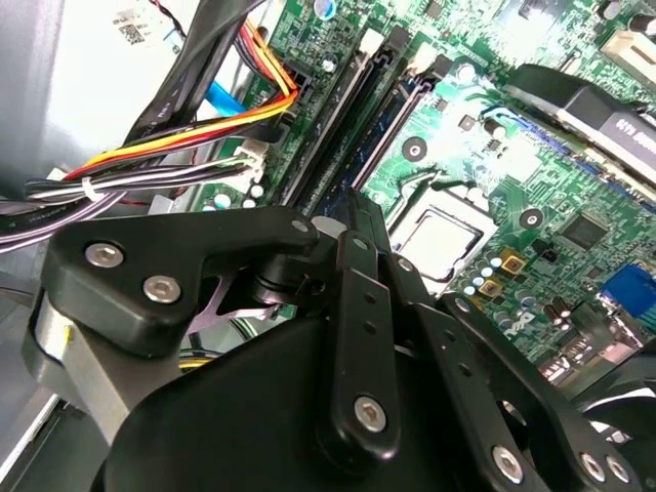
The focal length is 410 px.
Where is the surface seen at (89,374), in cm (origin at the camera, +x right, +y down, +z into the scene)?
(-4.0, 2.2, 6.8)

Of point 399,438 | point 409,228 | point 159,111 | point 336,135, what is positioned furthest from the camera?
point 409,228

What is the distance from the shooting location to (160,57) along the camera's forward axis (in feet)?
0.45

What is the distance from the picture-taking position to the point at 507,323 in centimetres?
24.1

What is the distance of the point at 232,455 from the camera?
55 millimetres

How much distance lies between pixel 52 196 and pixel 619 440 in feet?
0.86

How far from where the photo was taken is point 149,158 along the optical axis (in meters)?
0.15

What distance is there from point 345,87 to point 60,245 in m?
0.12

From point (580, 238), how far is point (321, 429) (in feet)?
0.68

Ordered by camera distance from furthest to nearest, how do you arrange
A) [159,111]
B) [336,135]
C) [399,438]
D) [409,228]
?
[409,228]
[336,135]
[159,111]
[399,438]

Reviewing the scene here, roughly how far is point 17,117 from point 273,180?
133 mm

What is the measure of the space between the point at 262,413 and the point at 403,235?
0.526 ft

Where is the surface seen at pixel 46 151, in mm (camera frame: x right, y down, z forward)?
(-148, -49, 212)

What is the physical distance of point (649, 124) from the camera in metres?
0.12

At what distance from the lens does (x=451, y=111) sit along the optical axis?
0.18 m

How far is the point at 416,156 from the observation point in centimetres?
19.4

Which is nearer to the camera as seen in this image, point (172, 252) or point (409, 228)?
point (172, 252)

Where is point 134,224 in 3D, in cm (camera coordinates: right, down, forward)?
(-3.9, -0.4, 8.3)

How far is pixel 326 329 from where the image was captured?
8.6cm

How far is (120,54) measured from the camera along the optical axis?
0.19 metres

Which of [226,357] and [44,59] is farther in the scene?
[44,59]

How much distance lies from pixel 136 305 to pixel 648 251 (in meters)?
0.26
